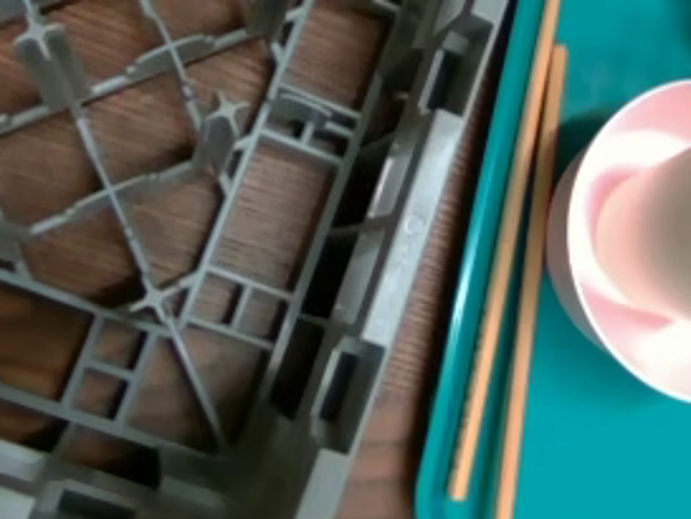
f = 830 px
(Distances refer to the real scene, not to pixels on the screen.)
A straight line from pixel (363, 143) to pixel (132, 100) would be 87mm long.
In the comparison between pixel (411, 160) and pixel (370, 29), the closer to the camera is pixel (411, 160).
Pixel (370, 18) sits 320mm from the camera.
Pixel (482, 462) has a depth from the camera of 323mm.
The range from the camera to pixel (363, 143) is 308mm.
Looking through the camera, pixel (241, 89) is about 308mm away.
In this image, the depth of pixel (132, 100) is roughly 302mm.
